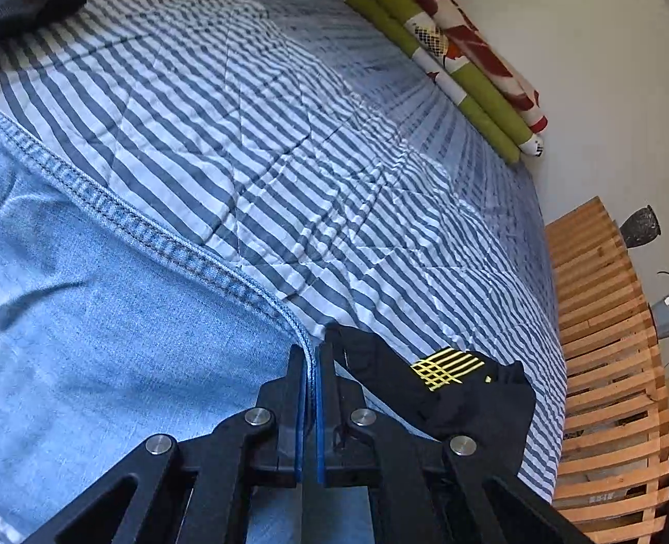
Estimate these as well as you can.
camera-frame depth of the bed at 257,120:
11.6 inches
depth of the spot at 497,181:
31.2 inches
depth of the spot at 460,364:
11.0 inches
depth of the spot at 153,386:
5.4 inches
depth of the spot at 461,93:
35.1 inches
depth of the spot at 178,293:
5.9 inches
